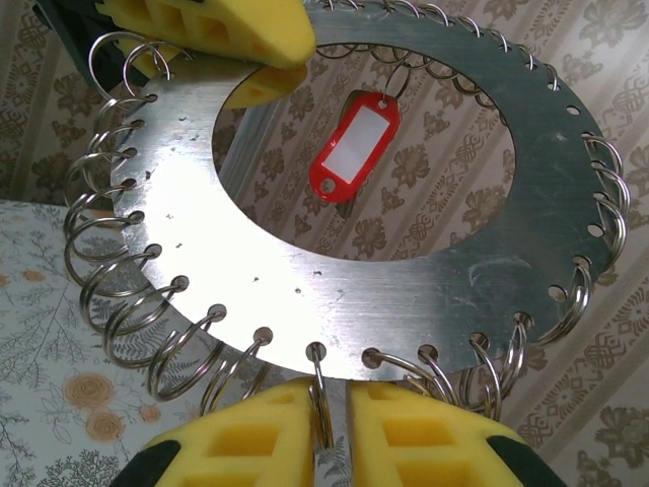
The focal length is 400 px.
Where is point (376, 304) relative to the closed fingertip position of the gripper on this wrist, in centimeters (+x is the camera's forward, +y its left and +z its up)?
(-0.8, -0.9, 2.2)

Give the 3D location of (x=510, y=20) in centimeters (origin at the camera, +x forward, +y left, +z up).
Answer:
(55.3, -25.8, 31.4)

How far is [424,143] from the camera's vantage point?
2.065 ft

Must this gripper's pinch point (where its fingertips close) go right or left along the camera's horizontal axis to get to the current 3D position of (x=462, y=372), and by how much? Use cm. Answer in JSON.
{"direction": "right", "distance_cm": 2.6}

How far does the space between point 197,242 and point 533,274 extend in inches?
3.07

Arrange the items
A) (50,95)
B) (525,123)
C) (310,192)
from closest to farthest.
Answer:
(525,123)
(50,95)
(310,192)

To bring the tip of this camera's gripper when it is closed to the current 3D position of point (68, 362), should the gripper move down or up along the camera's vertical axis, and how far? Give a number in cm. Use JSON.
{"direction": "down", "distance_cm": 7.7}

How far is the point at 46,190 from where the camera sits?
2.132 ft

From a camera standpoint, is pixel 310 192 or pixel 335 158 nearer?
pixel 335 158

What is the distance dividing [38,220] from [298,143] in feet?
1.500

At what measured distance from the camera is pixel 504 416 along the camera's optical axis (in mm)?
529

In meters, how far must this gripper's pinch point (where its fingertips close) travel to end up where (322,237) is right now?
0.645

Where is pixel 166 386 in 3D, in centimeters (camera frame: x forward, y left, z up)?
(40.0, 16.3, -14.5)

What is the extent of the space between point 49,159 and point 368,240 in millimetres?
535

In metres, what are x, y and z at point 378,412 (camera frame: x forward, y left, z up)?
(0.071, -0.009, -0.031)

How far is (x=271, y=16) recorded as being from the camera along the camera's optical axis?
12.1 centimetres

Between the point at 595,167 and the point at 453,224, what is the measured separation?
0.498 metres

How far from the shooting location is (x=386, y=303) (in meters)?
0.085

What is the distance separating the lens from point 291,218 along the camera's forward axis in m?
0.788

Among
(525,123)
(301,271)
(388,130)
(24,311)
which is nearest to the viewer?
(301,271)

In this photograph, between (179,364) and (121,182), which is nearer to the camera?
(121,182)

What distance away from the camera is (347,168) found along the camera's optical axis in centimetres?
15.5

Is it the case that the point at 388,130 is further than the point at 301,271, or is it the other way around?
the point at 388,130

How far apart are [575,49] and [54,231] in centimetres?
72.8

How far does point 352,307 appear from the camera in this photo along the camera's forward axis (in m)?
0.085

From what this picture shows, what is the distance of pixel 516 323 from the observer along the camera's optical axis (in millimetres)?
85

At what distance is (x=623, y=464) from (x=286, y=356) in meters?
0.560
